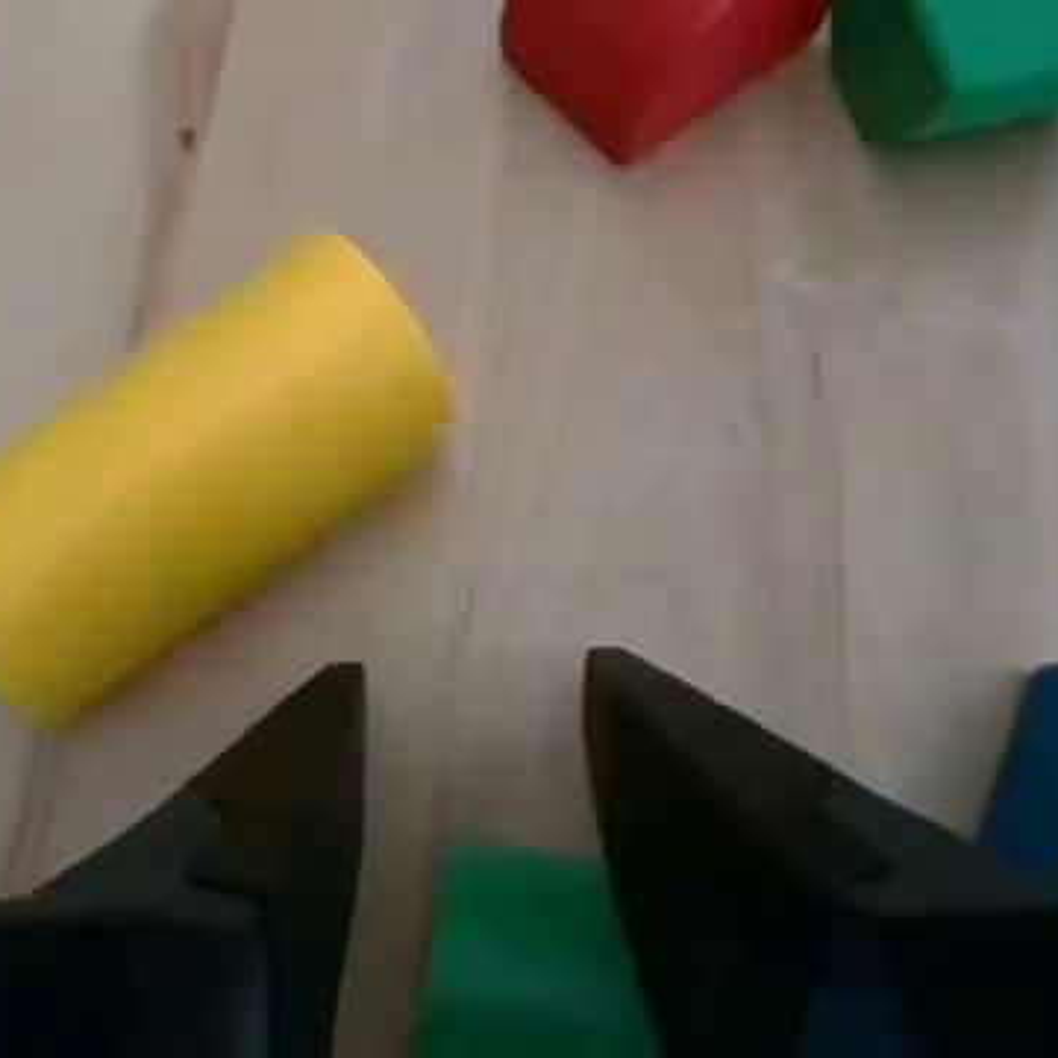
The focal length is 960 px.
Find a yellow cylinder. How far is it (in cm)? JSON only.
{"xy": [198, 465], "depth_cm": 8.8}
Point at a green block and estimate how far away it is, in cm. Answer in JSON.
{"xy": [950, 63], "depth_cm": 9.9}
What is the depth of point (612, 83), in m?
0.105
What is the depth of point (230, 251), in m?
0.112
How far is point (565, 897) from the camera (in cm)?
8.0
